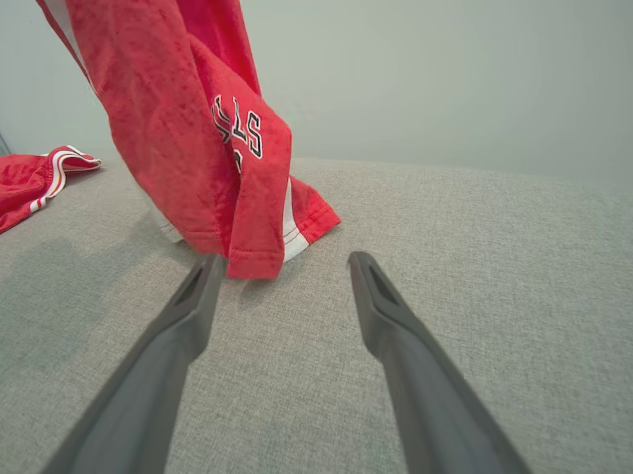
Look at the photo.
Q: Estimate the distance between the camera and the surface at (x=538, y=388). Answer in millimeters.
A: Depth: 158 mm.
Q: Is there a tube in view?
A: no
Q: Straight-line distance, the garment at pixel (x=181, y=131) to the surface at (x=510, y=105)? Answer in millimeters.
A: roughly 594 mm
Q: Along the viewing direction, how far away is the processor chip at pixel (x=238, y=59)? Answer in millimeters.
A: This image doesn't seem to have a processor chip in it.
